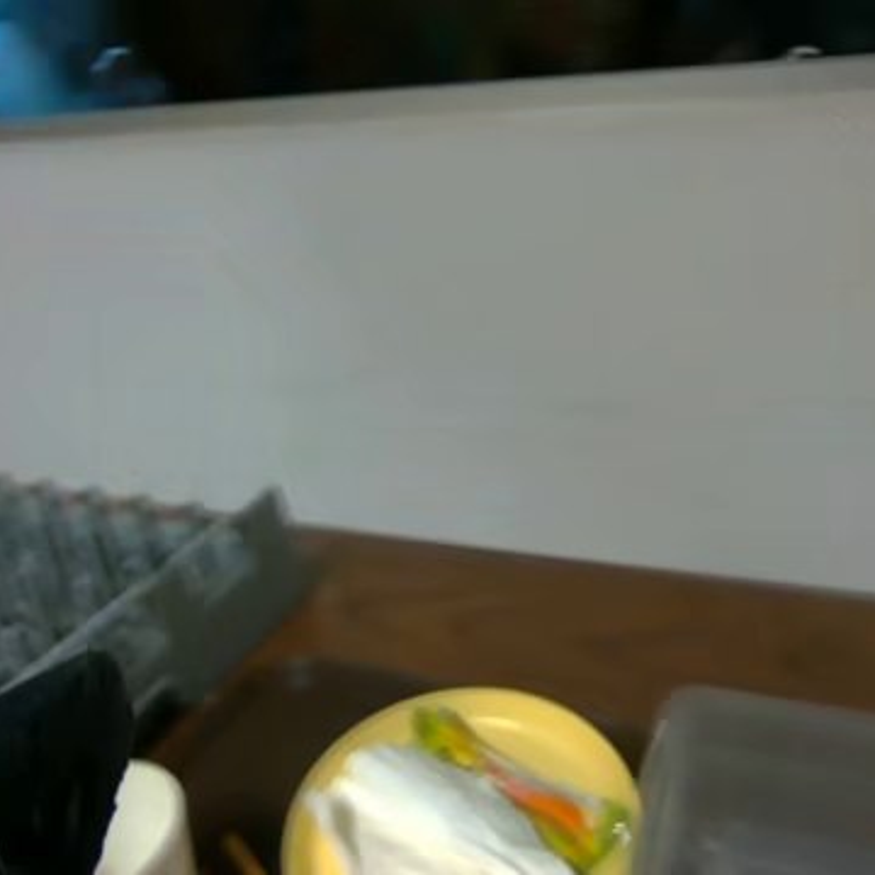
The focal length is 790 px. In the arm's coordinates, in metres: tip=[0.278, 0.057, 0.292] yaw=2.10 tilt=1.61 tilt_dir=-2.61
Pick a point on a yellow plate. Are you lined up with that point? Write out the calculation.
Yellow plate: at (540, 732)
Going straight down, the gripper lands: below the image
Offset right in the image ≈ -0.013 m
Offset up in the image ≈ 0.300 m
Image right, in the arm's axes = (cos(yaw), sin(yaw)) = (cos(2.10), sin(2.10)) = (-0.505, 0.863)
Image up, in the arm's axes = (-sin(yaw), cos(yaw)) = (-0.863, -0.505)
Move = offset right * image right + offset up * image up = -0.013 * (-0.505, 0.863) + 0.300 * (-0.863, -0.505) = (-0.252, -0.163) m
Target = tip + move = (0.278, 0.057) + (-0.252, -0.163) = (0.026, -0.106) m
Distance to move = sqrt((-0.252)^2 + (-0.163)^2) = 0.300 m
Lined up (within 0.02 m)? 0.300 >= 0.02, so no
